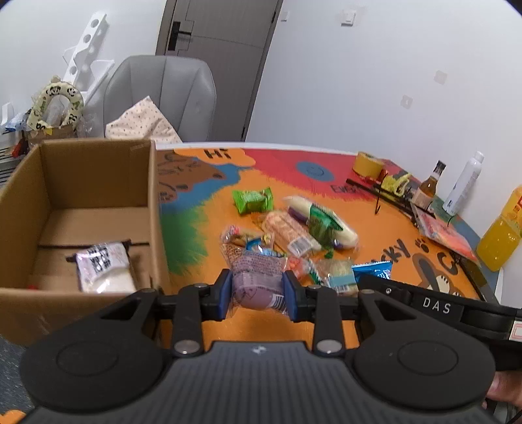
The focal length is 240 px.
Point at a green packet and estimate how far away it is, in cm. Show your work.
Pixel: (249, 202)
Endpoints: (235, 202), (273, 199)
Apparent size = √((273 - 235)² + (202 - 199)²) = 38 px
True size ≈ 5.5 cm
Distance from the camera = focal length · true size / apparent size = 240 · 5.5 / 38 = 34.7 cm
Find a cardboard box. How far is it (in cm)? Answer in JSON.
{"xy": [75, 193], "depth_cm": 24.1}
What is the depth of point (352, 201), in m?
0.46
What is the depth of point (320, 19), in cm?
108.5
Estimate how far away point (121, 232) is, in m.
0.25
